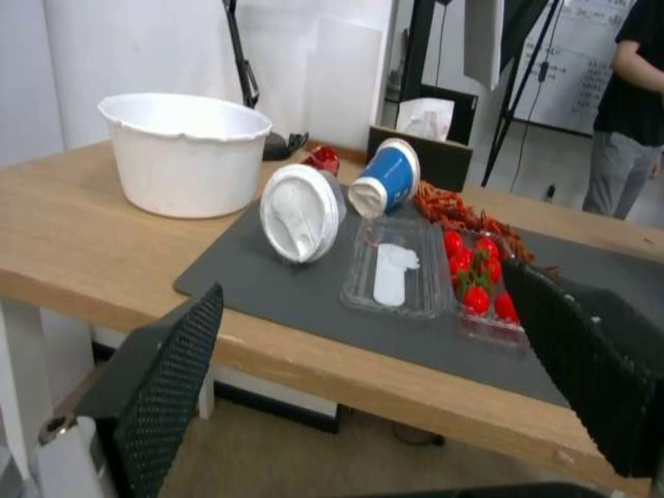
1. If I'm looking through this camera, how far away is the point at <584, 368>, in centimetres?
approx. 8.2 cm
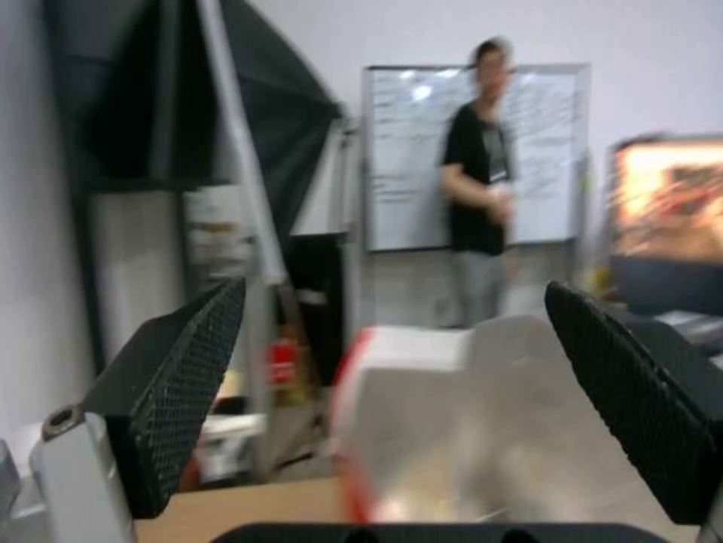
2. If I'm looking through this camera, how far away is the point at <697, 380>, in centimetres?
approx. 7.3 cm
